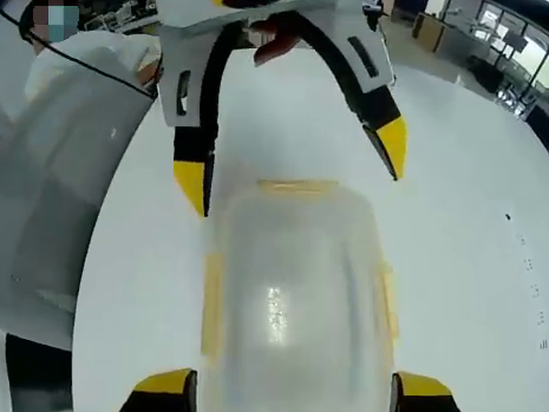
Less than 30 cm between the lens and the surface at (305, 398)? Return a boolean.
true
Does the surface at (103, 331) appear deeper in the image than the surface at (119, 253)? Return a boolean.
false
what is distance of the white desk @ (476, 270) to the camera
21.6 cm
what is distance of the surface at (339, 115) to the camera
36.2 cm
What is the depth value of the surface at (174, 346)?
17.8 cm
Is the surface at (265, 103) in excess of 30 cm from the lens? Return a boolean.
true
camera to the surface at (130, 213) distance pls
25.9 cm
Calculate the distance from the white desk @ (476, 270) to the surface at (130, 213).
41.6 cm
